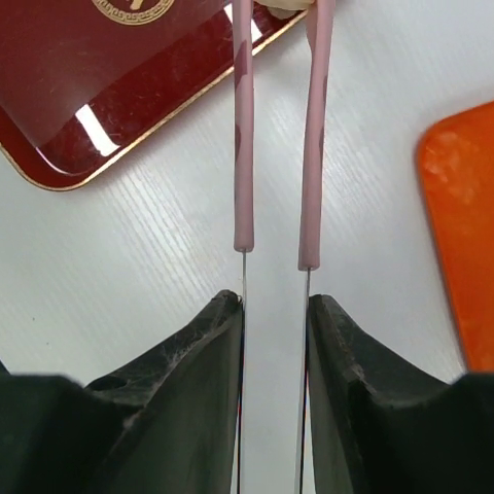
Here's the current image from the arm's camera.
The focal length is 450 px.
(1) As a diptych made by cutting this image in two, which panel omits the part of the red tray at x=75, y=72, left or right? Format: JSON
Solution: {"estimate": "right"}
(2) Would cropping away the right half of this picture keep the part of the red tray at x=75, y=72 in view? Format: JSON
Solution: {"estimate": "yes"}
